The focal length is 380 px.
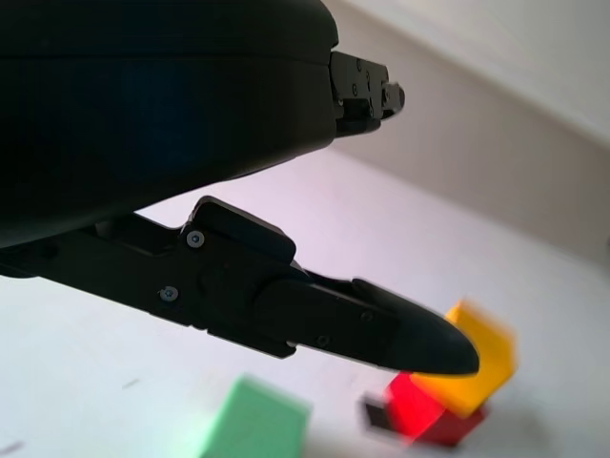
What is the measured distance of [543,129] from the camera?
0.584 meters

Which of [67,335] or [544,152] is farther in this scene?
[544,152]

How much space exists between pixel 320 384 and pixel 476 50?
20.07 inches

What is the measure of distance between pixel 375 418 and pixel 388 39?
0.503 m

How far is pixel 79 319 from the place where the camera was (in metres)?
0.251

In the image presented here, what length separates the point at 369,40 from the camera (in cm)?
55.0

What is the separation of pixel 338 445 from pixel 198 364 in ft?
0.358

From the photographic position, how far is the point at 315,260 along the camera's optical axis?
39.6cm

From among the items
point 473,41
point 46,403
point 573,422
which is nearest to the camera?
point 46,403

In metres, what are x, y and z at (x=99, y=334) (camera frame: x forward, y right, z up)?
(0.249, -0.137, -0.073)

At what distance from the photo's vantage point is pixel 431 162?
0.613 metres

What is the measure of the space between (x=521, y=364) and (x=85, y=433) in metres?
0.376

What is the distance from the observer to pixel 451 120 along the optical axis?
584 mm

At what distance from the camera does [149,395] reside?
0.231 meters

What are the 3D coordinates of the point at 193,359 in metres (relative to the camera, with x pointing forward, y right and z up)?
(0.261, -0.078, -0.093)

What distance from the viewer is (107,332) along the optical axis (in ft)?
0.827

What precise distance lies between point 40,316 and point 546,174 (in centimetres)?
69.5

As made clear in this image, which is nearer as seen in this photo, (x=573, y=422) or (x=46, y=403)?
(x=46, y=403)

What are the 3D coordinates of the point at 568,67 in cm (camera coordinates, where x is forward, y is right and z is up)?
(53.7, 38.3, 22.9)

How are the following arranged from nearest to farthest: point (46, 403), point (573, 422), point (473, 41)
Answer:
point (46, 403), point (573, 422), point (473, 41)

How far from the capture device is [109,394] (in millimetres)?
223

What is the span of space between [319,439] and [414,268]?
9.69 inches

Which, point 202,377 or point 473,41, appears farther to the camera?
point 473,41
